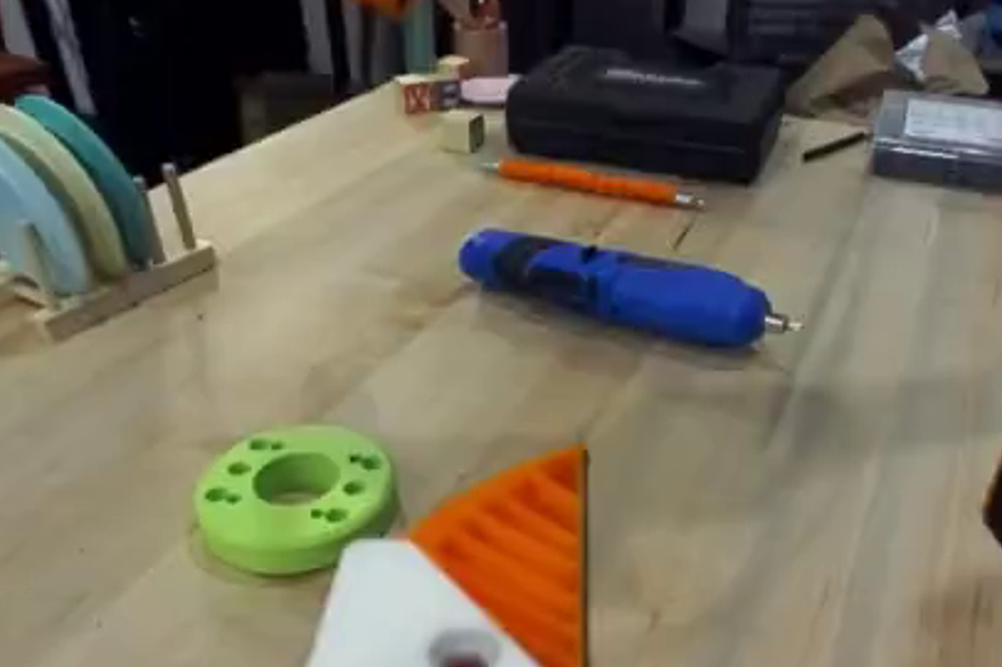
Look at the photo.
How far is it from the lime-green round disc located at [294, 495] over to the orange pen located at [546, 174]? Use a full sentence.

The real-world distance between the lime-green round disc located at [294, 495] and the orange pen located at [546, 174] is approximately 16.7 inches.

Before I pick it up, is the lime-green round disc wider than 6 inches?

No

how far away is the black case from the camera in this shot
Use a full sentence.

The distance from the camera to the black case comes out to 30.0 inches.

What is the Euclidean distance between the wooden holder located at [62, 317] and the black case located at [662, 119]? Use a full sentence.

The wooden holder located at [62, 317] and the black case located at [662, 119] are 19.0 inches apart.

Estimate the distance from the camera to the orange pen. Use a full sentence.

Measured from the camera, the orange pen is 29.9 inches away.

